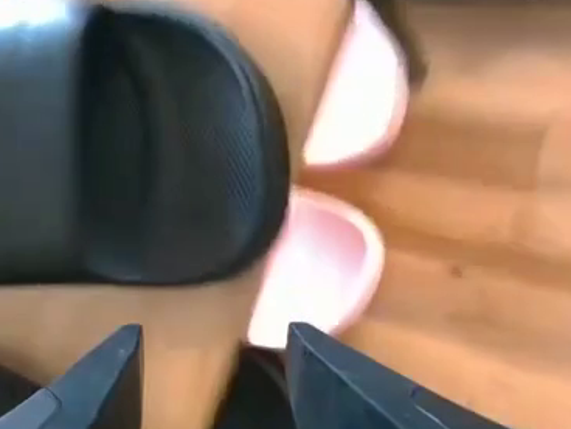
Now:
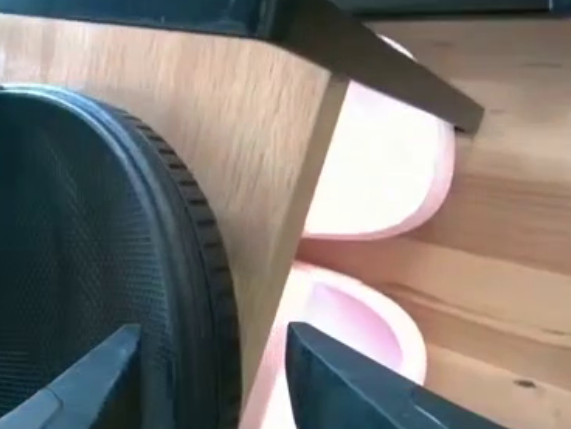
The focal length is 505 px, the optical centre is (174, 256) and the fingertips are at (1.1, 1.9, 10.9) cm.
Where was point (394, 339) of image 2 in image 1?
[364, 246]
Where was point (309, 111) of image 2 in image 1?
[331, 29]
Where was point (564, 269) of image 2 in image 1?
[483, 185]
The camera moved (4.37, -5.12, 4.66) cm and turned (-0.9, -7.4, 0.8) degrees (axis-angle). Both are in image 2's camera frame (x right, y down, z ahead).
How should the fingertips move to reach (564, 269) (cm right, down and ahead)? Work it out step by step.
Match in image 1: (483, 185)
Lens distortion: small
Corrected for the turn = (483, 185) rotated by (0.9, 7.4, -0.8) degrees = (581, 164)
Disparity in y = 164 − 269 = -105 px
Pixels from centre = 164 − 256 = -92 px
Depth = (focal length × move down − pixels from centre × move ahead) / disparity = (505 × (-5.12) − (-92) × 4.66) / (-105) = (-2585.6 − (-428.72)) / (-105) = -2156.88 / (-105) = 20.5 cm
Right of the camera ≈ 16.0 cm
Down from the camera ≈ 0.5 cm
From the fingertips = (right, down, depth) − fingertips = (16.0, 0.5, 20.5) − (1.1, 1.9, 10.9) = (14.9, -1.4, 9.6) cm
Between the fingers? no
